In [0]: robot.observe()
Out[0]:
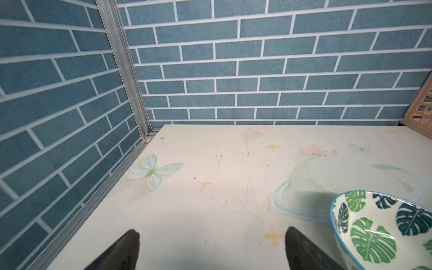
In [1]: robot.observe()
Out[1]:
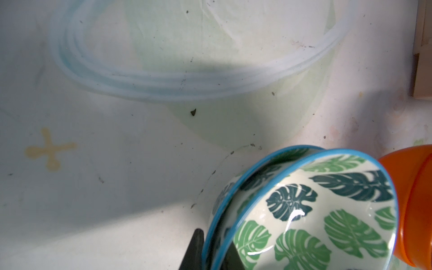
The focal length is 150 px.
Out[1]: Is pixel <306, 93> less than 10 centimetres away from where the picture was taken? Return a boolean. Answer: false
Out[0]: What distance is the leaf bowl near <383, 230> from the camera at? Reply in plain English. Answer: 19.4 centimetres or so.
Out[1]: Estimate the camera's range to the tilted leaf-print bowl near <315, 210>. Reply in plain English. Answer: Estimated at 11.9 centimetres.
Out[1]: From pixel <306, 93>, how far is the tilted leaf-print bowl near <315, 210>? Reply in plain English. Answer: Roughly 10.0 centimetres.
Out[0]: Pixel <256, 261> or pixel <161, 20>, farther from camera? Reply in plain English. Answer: Pixel <161, 20>, by depth.
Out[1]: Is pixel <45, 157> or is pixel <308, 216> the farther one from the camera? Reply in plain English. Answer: Pixel <308, 216> is deeper.
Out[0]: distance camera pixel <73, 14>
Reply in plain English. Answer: It's 30.3 centimetres away.
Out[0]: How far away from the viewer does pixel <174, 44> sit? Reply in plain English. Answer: Estimated at 41.5 centimetres.
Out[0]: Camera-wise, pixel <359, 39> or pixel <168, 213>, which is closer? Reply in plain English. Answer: Pixel <168, 213> is closer to the camera.
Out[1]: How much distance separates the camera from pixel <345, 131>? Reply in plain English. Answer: 17.3 centimetres or so.
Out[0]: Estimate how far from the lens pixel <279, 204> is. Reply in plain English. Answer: Pixel <279, 204> sits about 23.8 centimetres away.
